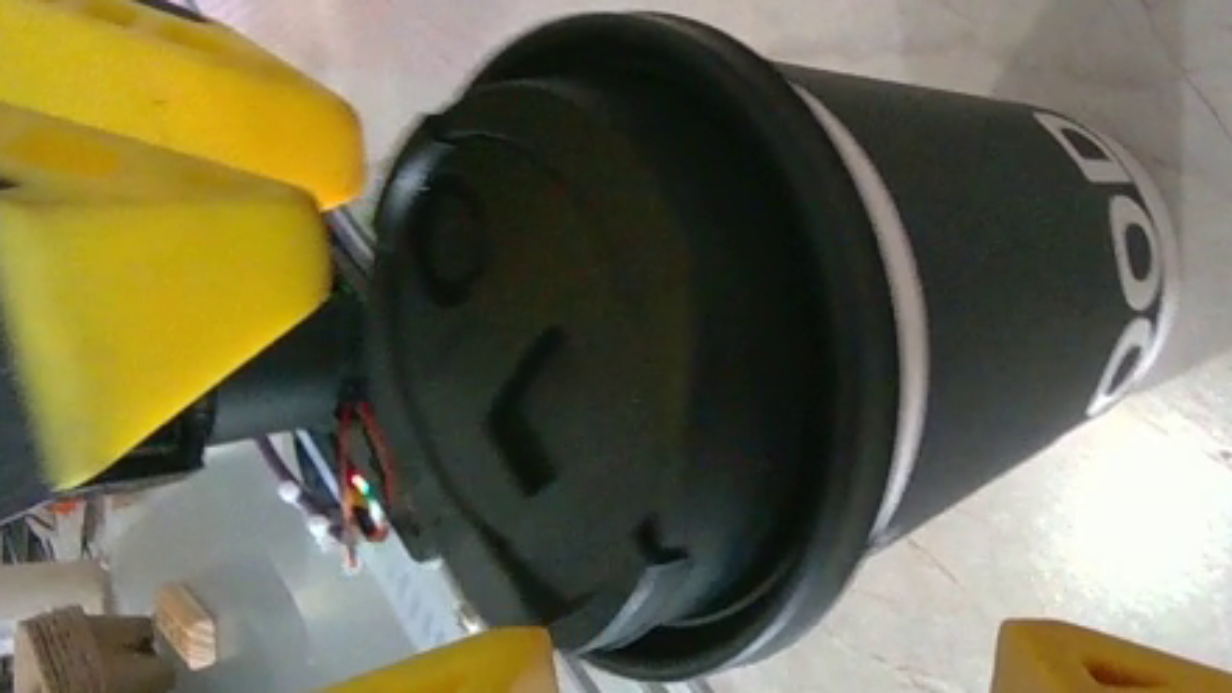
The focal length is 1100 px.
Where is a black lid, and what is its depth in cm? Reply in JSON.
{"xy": [632, 275], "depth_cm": 11.9}
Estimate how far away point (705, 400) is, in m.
0.114
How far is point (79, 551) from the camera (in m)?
0.840
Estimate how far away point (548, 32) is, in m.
0.144
